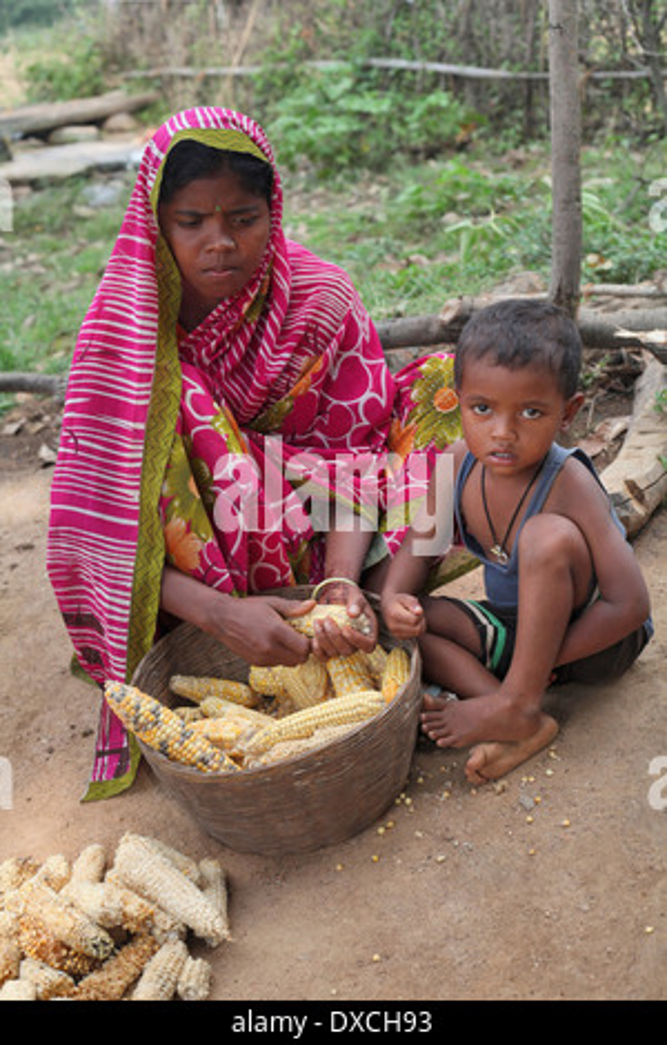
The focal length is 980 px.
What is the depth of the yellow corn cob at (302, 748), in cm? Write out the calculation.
Edge pixels: (243, 766), (359, 724)
Real size ≈ 29.5 cm
Size in pixels = √((359 − 243)² + (766 − 724)²) = 123 px
Depth = focal length × real size / size in pixels = 980 × 29.5 / 123 = 235.0 cm
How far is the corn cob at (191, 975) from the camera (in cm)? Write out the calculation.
Edge pixels: (192, 956), (192, 1000)
Real size ≈ 9.3 cm
Size in pixels = 1000 − 956 = 44 px
Depth = focal length × real size / size in pixels = 980 × 9.3 / 44 = 207.1 cm
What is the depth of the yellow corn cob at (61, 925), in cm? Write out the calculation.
Edge pixels: (17, 890), (111, 954)
Real size ≈ 24.9 cm
Size in pixels = √((111 − 17)² + (954 − 890)²) = 114 px
Depth = focal length × real size / size in pixels = 980 × 24.9 / 114 = 214.1 cm
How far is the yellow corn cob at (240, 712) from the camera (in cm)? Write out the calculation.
Edge pixels: (198, 704), (271, 718)
Real size ≈ 19.8 cm
Size in pixels = √((271 − 198)² + (718 − 704)²) = 74 px
Depth = focal length × real size / size in pixels = 980 × 19.8 / 74 = 262.2 cm
